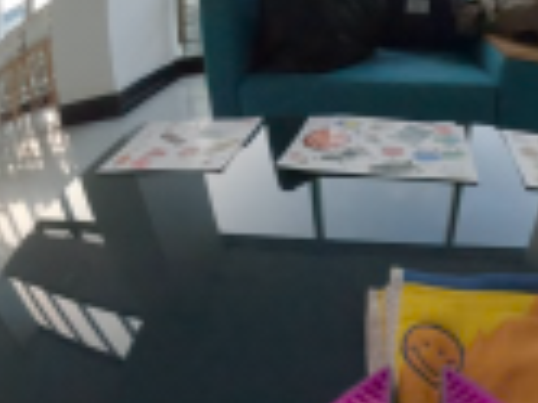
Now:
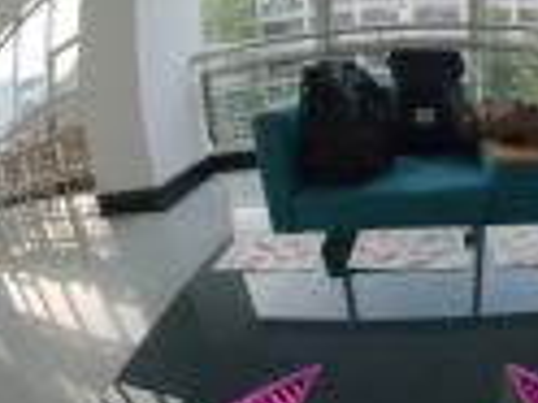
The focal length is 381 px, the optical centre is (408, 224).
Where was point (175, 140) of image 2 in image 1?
[141, 43]
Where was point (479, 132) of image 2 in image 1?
[485, 26]
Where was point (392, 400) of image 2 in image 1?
out of view
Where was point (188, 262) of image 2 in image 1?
hidden
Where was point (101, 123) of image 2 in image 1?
[68, 30]
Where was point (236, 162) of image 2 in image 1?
[205, 66]
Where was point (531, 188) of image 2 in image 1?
out of view
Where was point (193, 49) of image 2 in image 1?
out of view
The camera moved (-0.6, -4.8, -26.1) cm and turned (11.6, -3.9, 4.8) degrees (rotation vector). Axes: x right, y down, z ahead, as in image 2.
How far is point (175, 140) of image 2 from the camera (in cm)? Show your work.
Match in image 1: (141, 43)
Lens distortion: too large to triangulate
Depth ~ 256.5 cm
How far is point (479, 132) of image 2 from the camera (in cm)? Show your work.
Match in image 1: (485, 26)
Lens distortion: too large to triangulate
Depth ~ 124.6 cm
